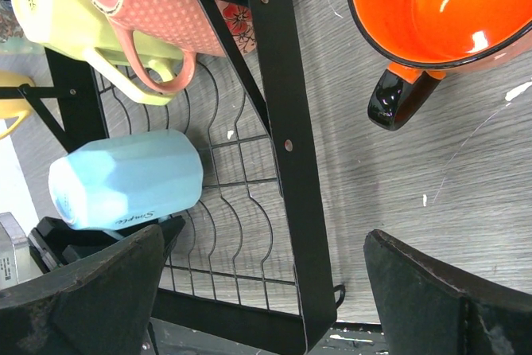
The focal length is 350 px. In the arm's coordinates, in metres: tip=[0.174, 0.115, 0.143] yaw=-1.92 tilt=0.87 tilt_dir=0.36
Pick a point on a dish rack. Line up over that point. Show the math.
Dish rack: at (247, 290)
Spot straight below the gripper: (378, 182)
Error right in the picture ≈ -0.112 m
Error up in the picture ≈ -0.120 m
Picture right, in the arm's axes = (cos(yaw), sin(yaw)) = (cos(-1.92), sin(-1.92)) = (-0.342, -0.940)
Picture up, in the arm's axes = (-sin(yaw), cos(yaw)) = (0.940, -0.342)
Move = error right × picture right + error up × picture up = -0.112 × (-0.342, -0.940) + (-0.120) × (0.940, -0.342) = (-0.074, 0.146) m
Target = tip + move = (0.174, 0.115) + (-0.074, 0.146) = (0.100, 0.261) m
Distance to move = √((-0.074)² + 0.146²) = 0.164 m
Lined up already (within 0.02 m)? 0.164 ≥ 0.02, so no
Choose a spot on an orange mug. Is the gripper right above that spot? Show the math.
Orange mug: at (439, 36)
Spot straight below the gripper: (378, 182)
Error right in the picture ≈ 0.033 m
Error up in the picture ≈ 0.096 m
Picture right, in the arm's axes = (cos(yaw), sin(yaw)) = (cos(-1.92), sin(-1.92)) = (-0.342, -0.940)
Picture up, in the arm's axes = (-sin(yaw), cos(yaw)) = (0.940, -0.342)
Move = error right × picture right + error up × picture up = 0.033 × (-0.342, -0.940) + 0.096 × (0.940, -0.342) = (0.079, -0.064) m
Target = tip + move = (0.174, 0.115) + (0.079, -0.064) = (0.253, 0.051) m
Distance to move = √(0.079² + (-0.064)²) = 0.102 m
Lined up (within 0.02 m)? 0.102 ≥ 0.02, so no
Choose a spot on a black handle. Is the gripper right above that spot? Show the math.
Black handle: at (399, 95)
Spot straight below the gripper: (378, 182)
Error right in the picture ≈ 0.033 m
Error up in the picture ≈ 0.060 m
Picture right, in the arm's axes = (cos(yaw), sin(yaw)) = (cos(-1.92), sin(-1.92)) = (-0.342, -0.940)
Picture up, in the arm's axes = (-sin(yaw), cos(yaw)) = (0.940, -0.342)
Move = error right × picture right + error up × picture up = 0.033 × (-0.342, -0.940) + 0.060 × (0.940, -0.342) = (0.045, -0.052) m
Target = tip + move = (0.174, 0.115) + (0.045, -0.052) = (0.219, 0.063) m
Distance to move = √(0.045² + (-0.052)²) = 0.069 m
Lined up (within 0.02 m)? 0.069 ≥ 0.02, so no
